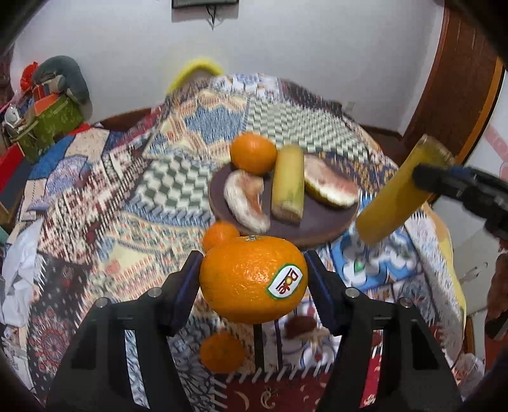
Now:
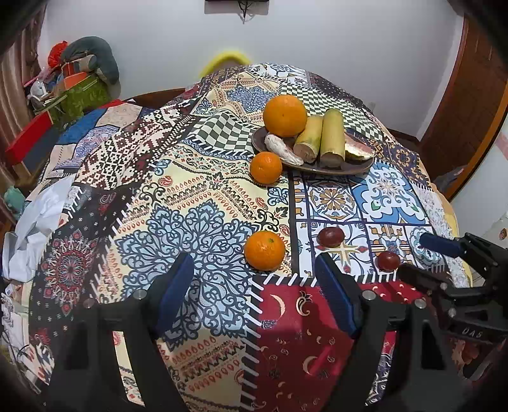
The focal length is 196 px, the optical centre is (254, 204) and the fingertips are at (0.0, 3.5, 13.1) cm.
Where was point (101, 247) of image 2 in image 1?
[72, 331]
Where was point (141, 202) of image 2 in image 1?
[92, 296]
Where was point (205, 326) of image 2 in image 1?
out of view
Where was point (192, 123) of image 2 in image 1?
[143, 172]
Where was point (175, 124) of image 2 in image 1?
[123, 176]
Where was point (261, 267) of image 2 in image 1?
[221, 371]
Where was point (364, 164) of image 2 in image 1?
[347, 212]
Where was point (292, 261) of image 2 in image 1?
[255, 355]
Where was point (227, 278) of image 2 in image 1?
[189, 380]
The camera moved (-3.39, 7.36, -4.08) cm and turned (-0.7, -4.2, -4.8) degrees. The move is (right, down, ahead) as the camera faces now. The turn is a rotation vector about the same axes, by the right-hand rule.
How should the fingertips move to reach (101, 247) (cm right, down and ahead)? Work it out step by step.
Same point in image 1: (72, 331)
Lens distortion: too large to triangulate
Depth ≈ 14.3 cm
Right of the camera ≈ -14.8 cm
Down from the camera ≈ 4.2 cm
Offset = (right, down, depth) − fingertips = (-14.8, 4.2, 14.3) − (0.0, 3.5, 13.1) = (-14.8, 0.7, 1.2) cm
Between the fingers? no
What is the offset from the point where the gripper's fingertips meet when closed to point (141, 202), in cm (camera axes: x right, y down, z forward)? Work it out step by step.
Same point in image 1: (92, 296)
Lens distortion: too large to triangulate
Depth ≈ 17.2 cm
Right of the camera ≈ -11.3 cm
Down from the camera ≈ -0.2 cm
Offset = (right, down, depth) − fingertips = (-11.3, -0.2, 17.2) − (0.0, 3.5, 13.1) = (-11.3, -3.7, 4.1) cm
Between the fingers? no
